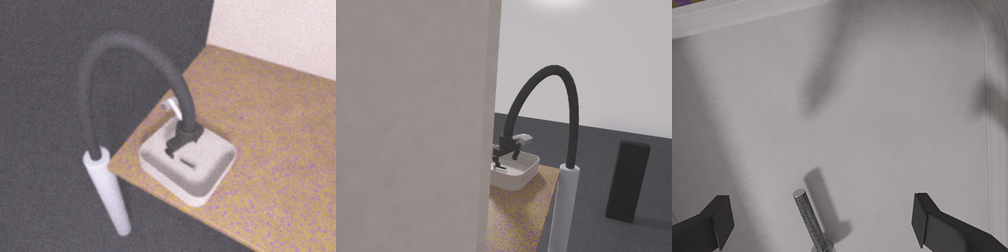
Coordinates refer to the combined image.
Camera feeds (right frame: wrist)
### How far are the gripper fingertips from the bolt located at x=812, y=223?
53 mm

